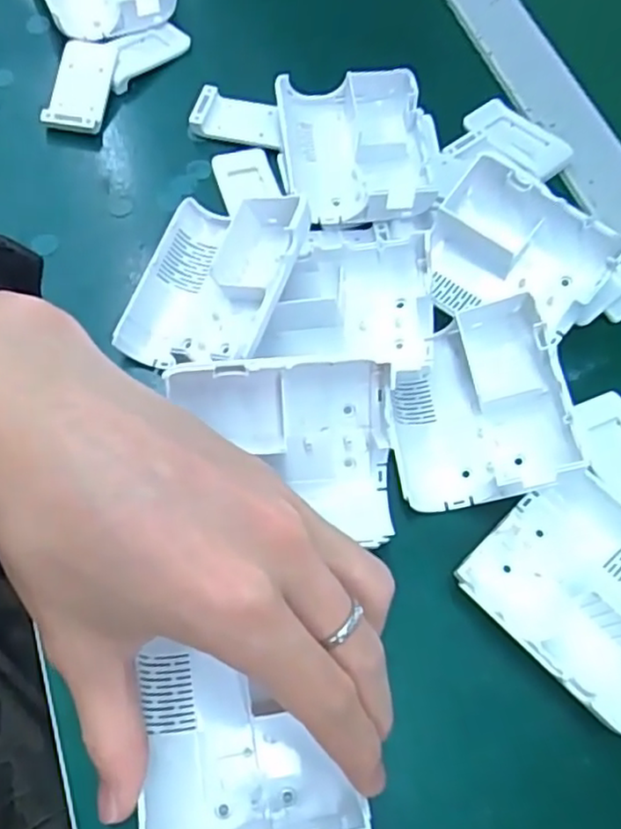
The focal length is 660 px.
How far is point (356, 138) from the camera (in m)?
0.311
